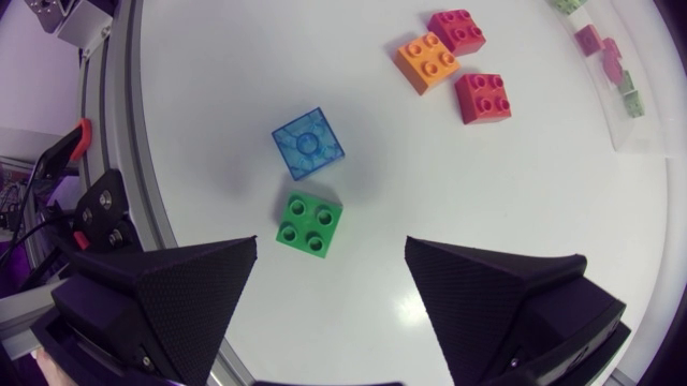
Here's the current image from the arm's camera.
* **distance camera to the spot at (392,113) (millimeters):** 154
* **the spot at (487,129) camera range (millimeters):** 149
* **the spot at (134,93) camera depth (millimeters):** 156
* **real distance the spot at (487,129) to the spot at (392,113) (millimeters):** 74
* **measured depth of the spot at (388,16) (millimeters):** 154
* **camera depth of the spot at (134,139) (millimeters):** 150
